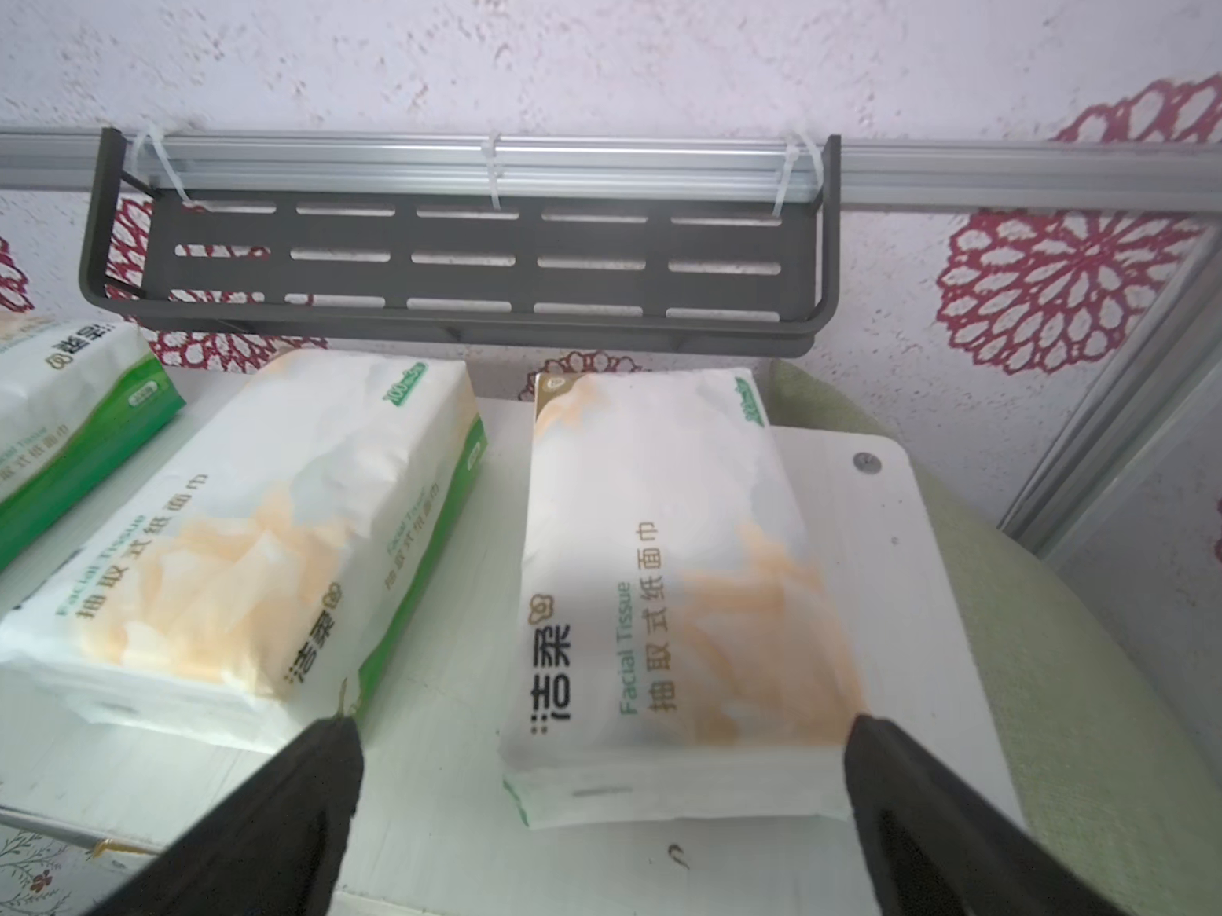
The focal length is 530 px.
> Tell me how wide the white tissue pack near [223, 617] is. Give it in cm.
9.6
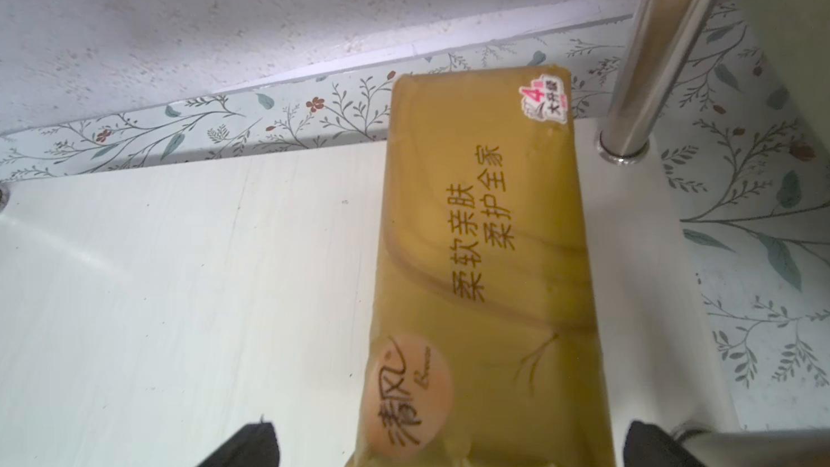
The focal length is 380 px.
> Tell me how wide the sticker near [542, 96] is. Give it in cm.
2.0
